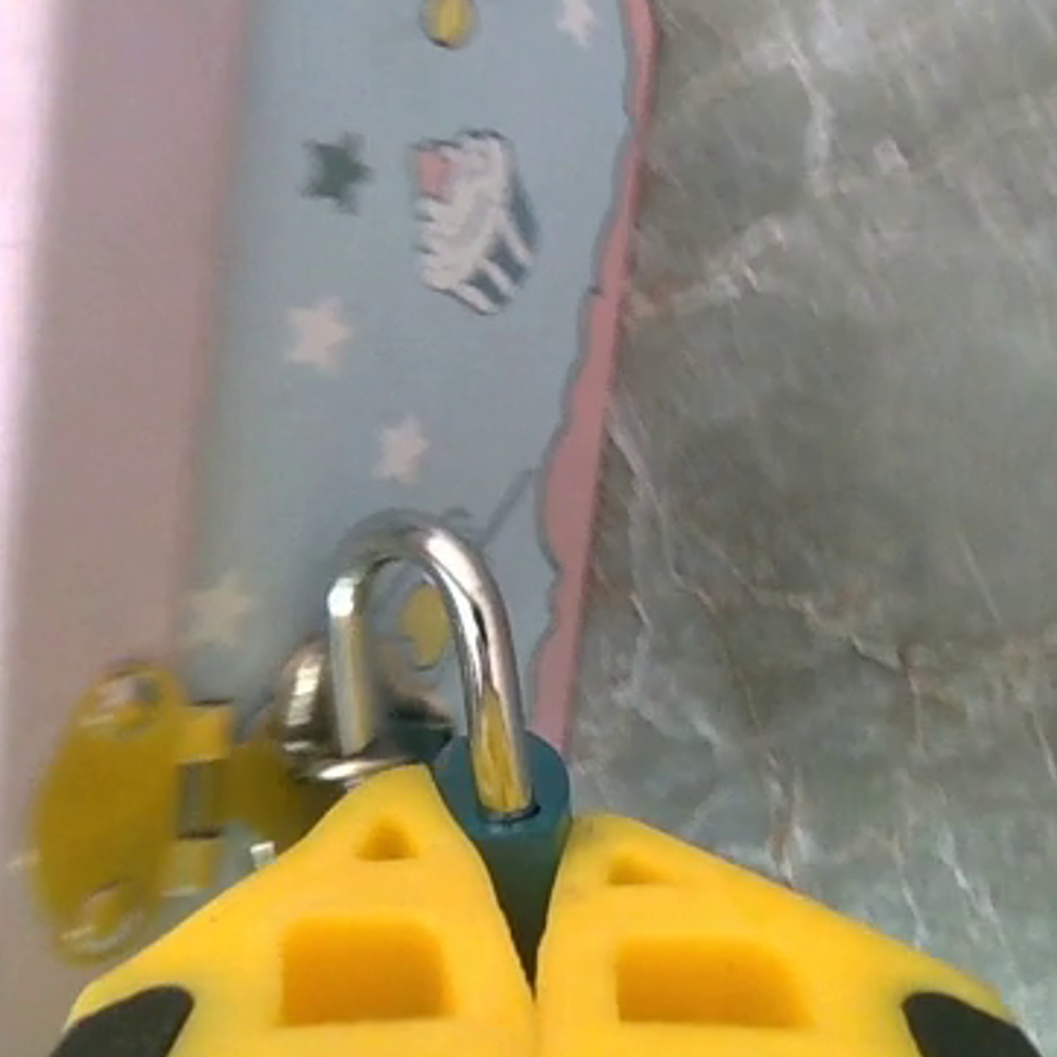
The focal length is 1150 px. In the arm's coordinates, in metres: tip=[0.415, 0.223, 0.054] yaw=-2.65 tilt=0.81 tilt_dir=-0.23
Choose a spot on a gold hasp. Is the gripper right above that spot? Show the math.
Gold hasp: pixel (132, 810)
Going straight down, the gripper lands at: (761, 775)
Error right in the image ≈ -0.023 m
Error up in the image ≈ 0.006 m (as if seen from straight overhead; perspective puts the point's pixel below the landing spot)
Image right, in the arm's axes = (cos(yaw), sin(yaw)) = (cos(-2.65), sin(-2.65)) = (-0.882, -0.472)
Image up, in the arm's axes = (-sin(yaw), cos(yaw)) = (0.472, -0.882)
Move = error right × image right + error up × image up = -0.023 × (-0.882, -0.472) + 0.006 × (0.472, -0.882) = (0.023, 0.006) m
Goal = tip + move = (0.415, 0.223) + (0.023, 0.006) = (0.438, 0.229) m
Length of the move = √(0.023² + 0.006²) = 0.024 m
Lined up (within 0.02 m)? 0.024 ≥ 0.02, so no
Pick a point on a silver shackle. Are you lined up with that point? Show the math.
Silver shackle: pixel (480, 620)
Going straight down, the gripper lands at: (761, 775)
Error right in the image ≈ -0.004 m
Error up in the image ≈ 0.019 m
Image right, in the arm's axes = (cos(yaw), sin(yaw)) = (cos(-2.65), sin(-2.65)) = (-0.882, -0.472)
Image up, in the arm's axes = (-sin(yaw), cos(yaw)) = (0.472, -0.882)
Move = error right × image right + error up × image up = -0.004 × (-0.882, -0.472) + 0.019 × (0.472, -0.882) = (0.012, -0.015) m
Goal = tip + move = (0.415, 0.223) + (0.012, -0.015) = (0.427, 0.208) m
Length of the move = √(0.012² + (-0.015)²) = 0.019 m
Lined up (within 0.02 m)? 0.019 < 0.02, so yes
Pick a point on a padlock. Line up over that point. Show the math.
Padlock: pixel (500, 795)
Going straight down, the gripper lands at: (761, 775)
Error right in the image ≈ 0.000 m
Error up in the image ≈ 0.007 m
Image right, in the arm's axes = (cos(yaw), sin(yaw)) = (cos(-2.65), sin(-2.65)) = (-0.882, -0.472)
Image up, in the arm's axes = (-sin(yaw), cos(yaw)) = (0.472, -0.882)
Move = error right × image right + error up × image up = 0.000 × (-0.882, -0.472) + 0.007 × (0.472, -0.882) = (0.003, -0.006) m
Goal = tip + move = (0.415, 0.223) + (0.003, -0.006) = (0.418, 0.217) m
Length of the move = √(0.003² + (-0.006)²) = 0.007 m
Lined up before moving (within 0.02 m)? 0.007 < 0.02, so yes
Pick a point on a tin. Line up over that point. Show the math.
Tin: pixel (389, 211)
Going straight down, the gripper lands at: (761, 775)
Error right in the image ≈ -0.017 m
Error up in the image ≈ 0.055 m
Image right, in the arm's axes = (cos(yaw), sin(yaw)) = (cos(-2.65), sin(-2.65)) = (-0.882, -0.472)
Image up, in the arm's axes = (-sin(yaw), cos(yaw)) = (0.472, -0.882)
Move = error right × image right + error up × image up = -0.017 × (-0.882, -0.472) + 0.055 × (0.472, -0.882) = (0.041, -0.040) m
Goal = tip + move = (0.415, 0.223) + (0.041, -0.040) = (0.456, 0.183) m
Length of the move = √(0.041² + (-0.040)²) = 0.057 m
Lined up before moving (within 0.02 m)? 0.057 ≥ 0.02, so no
